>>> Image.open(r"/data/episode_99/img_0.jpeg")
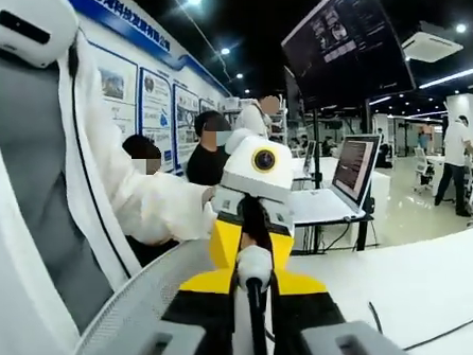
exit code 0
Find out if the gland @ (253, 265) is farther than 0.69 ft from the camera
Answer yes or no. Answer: No.
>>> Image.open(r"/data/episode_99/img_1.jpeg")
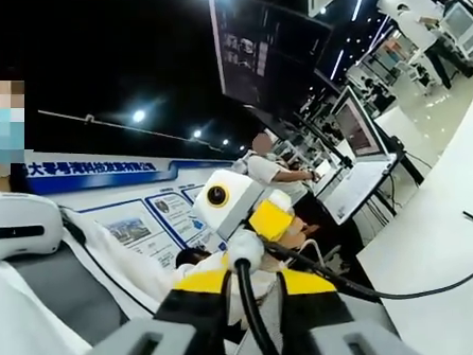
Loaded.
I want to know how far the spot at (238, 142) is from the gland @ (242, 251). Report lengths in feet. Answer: Roughly 17.5 ft.
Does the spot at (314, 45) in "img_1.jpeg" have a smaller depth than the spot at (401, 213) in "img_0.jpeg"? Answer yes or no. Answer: Yes.
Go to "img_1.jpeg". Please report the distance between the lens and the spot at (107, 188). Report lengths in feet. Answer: Roughly 6.8 ft.
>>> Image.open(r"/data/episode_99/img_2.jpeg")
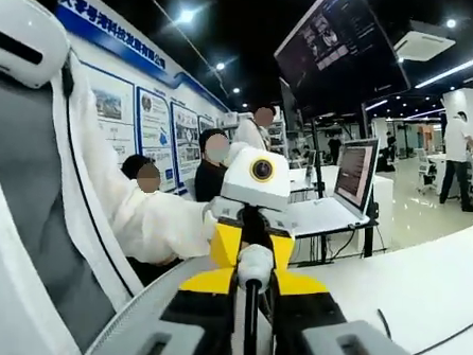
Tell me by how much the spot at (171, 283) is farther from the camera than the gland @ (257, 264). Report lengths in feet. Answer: Roughly 0.5 ft.
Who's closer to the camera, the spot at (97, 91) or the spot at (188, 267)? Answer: The spot at (188, 267).
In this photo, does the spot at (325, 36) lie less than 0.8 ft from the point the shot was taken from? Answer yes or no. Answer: No.
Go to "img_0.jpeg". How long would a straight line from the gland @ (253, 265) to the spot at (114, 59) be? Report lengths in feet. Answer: Roughly 7.2 ft.
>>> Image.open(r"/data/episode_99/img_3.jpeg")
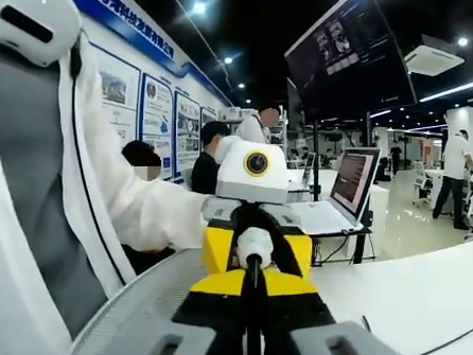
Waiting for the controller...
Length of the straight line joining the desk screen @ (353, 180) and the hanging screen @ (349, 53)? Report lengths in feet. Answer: Roughly 1.4 ft.
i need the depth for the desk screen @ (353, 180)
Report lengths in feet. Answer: Roughly 2.3 ft.
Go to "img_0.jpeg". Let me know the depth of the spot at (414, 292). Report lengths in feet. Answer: Roughly 1.2 ft.
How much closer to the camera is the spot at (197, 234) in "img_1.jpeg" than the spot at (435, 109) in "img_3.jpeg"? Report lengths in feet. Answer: 4.8 ft.
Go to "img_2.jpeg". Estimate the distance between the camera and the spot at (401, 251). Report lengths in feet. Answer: Roughly 1.9 ft.
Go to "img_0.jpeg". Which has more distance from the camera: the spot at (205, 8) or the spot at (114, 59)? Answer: The spot at (205, 8).
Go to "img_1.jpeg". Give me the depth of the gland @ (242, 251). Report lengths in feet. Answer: Roughly 0.4 ft.
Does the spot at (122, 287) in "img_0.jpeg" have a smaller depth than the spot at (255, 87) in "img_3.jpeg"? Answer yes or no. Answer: Yes.
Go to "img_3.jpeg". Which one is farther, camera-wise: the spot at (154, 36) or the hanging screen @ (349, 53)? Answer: The spot at (154, 36).
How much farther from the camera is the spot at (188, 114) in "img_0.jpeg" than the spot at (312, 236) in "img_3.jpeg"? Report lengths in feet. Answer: 8.7 ft.
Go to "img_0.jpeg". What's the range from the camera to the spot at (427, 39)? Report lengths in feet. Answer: Roughly 5.6 ft.
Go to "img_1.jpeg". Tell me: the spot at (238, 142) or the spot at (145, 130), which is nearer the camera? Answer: The spot at (145, 130).
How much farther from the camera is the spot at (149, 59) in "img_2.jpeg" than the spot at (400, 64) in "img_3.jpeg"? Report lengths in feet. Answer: 6.4 ft.
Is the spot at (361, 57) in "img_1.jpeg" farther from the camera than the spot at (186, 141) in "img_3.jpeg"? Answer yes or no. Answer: Yes.
